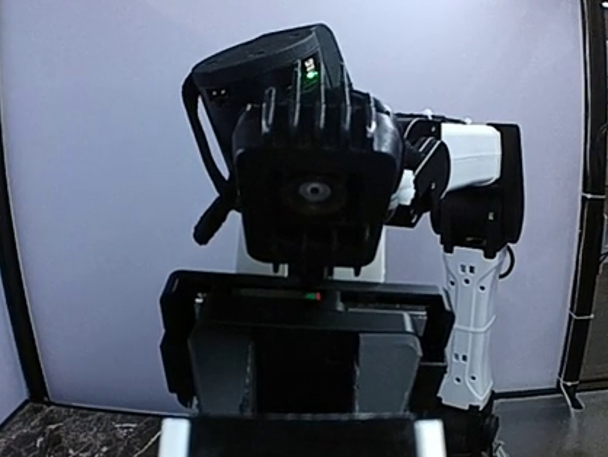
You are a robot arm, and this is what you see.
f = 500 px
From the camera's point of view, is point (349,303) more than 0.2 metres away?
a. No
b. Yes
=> a
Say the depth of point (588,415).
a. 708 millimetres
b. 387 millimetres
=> a
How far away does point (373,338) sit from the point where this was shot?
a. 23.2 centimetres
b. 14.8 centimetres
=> b
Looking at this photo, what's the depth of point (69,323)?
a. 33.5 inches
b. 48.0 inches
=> a
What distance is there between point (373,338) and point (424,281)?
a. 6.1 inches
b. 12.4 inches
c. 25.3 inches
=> c
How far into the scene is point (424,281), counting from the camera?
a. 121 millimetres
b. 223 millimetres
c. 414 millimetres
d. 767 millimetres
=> d
